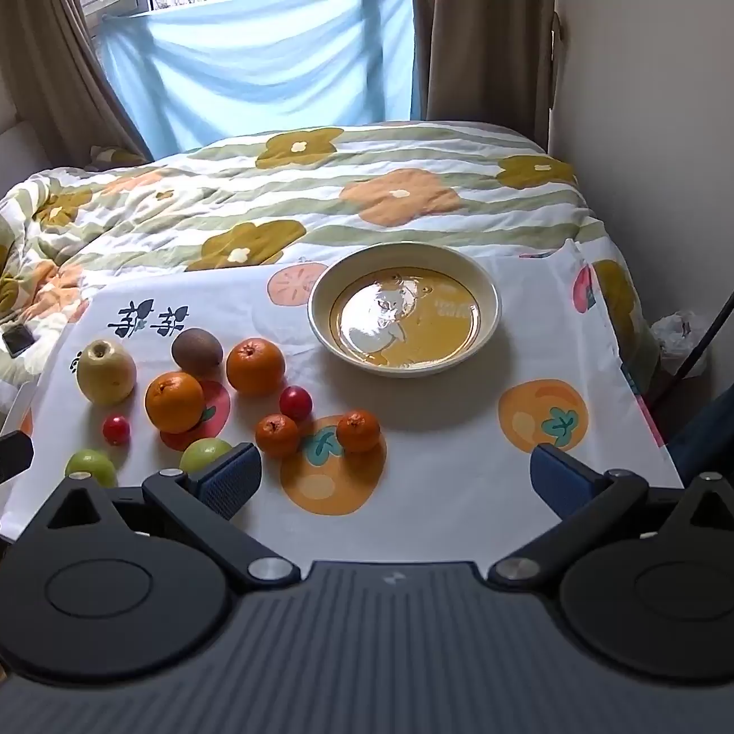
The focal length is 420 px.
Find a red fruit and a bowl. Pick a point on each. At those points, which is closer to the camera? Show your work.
Red fruit: pixel (294, 398), depth ~ 37.5 cm
Bowl: pixel (403, 309), depth ~ 46.9 cm
Depths: 37.5 < 46.9
Closer to the camera: red fruit
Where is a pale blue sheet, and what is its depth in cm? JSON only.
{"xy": [196, 75], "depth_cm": 132.8}
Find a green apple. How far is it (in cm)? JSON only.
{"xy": [87, 459], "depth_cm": 30.9}
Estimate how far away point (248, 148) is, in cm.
125.6
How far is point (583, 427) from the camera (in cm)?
36.7
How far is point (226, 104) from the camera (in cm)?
144.5
